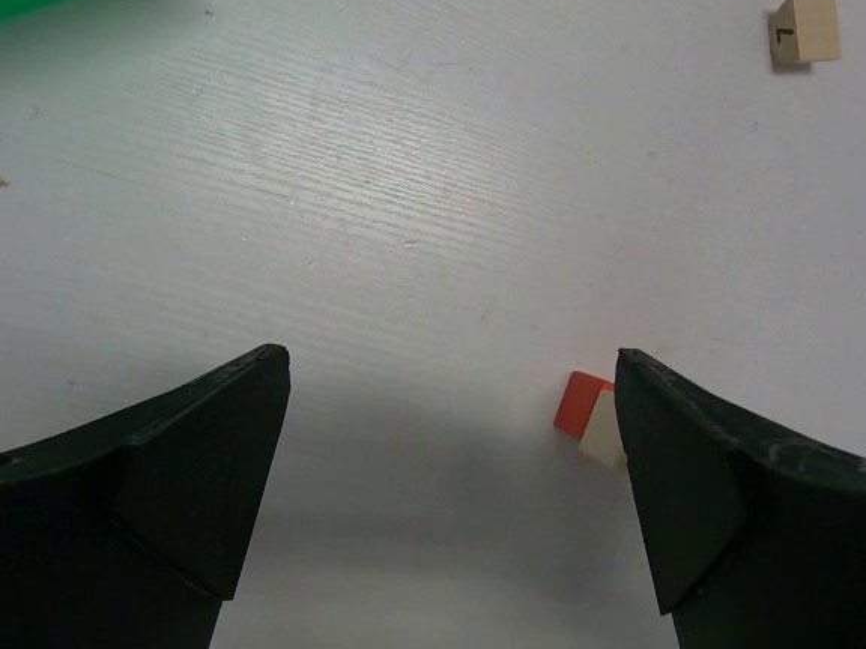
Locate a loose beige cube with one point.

(805, 30)

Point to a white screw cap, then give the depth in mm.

I can't find the white screw cap in this picture.

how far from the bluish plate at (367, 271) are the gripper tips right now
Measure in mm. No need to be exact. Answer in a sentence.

This photo doesn't show any bluish plate.

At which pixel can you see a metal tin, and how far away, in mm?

I'd need a view that shows the metal tin, and this one doesn't.

